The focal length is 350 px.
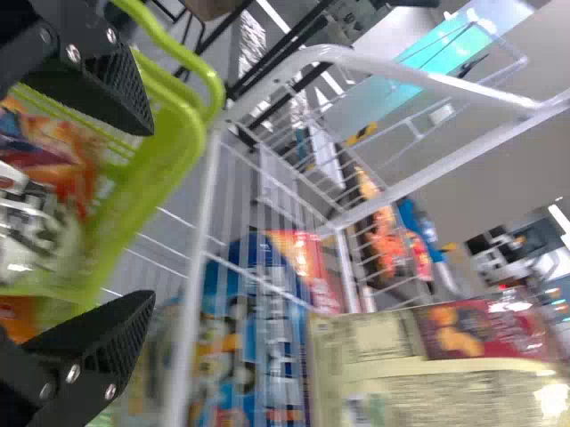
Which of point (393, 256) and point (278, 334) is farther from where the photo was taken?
point (393, 256)

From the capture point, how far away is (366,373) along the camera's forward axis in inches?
11.74

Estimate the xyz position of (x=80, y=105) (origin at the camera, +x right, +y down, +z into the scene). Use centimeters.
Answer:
(-7.3, -3.8, 12.3)

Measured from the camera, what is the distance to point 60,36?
9.1cm

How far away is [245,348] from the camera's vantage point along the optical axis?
0.395 meters

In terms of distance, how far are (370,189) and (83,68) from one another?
135.9 cm

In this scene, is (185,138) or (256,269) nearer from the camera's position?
(185,138)

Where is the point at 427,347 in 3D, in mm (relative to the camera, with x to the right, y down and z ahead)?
(122, 120, 307)

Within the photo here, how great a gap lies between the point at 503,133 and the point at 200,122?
15.56 inches

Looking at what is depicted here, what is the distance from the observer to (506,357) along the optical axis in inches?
11.72

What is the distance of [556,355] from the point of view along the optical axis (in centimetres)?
31.2

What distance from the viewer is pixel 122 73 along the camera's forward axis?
12.0cm

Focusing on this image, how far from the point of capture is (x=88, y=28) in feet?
0.334

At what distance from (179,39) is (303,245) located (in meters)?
2.301

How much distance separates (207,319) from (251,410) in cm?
12.4

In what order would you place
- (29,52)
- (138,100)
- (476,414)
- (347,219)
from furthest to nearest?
(347,219) > (476,414) > (138,100) > (29,52)

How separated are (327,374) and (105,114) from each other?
0.281 meters

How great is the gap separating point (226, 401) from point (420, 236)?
142.5 centimetres

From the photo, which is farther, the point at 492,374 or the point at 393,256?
the point at 393,256

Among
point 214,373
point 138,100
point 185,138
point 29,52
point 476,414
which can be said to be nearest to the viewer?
point 29,52

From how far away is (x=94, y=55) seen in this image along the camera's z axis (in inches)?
4.14

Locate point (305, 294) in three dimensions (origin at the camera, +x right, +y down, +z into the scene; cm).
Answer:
(2.1, 10.4, 43.6)

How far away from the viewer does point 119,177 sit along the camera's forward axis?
0.315m
